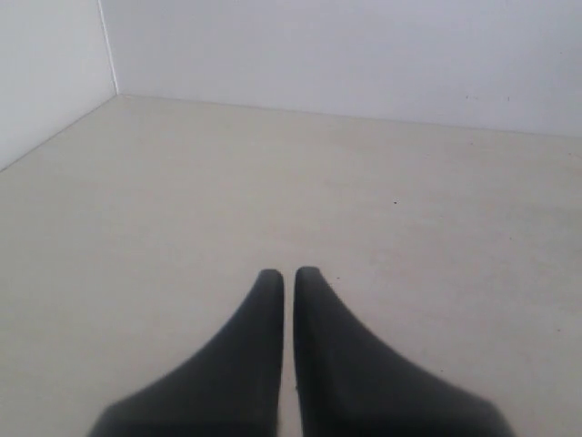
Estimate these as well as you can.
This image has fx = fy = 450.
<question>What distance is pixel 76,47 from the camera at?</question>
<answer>About 25.9 in</answer>
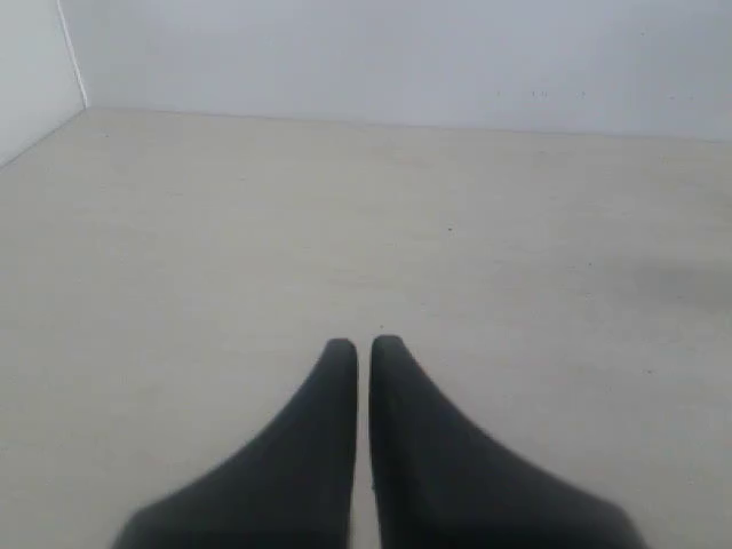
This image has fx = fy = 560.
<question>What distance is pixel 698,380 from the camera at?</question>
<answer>About 13.9 in</answer>
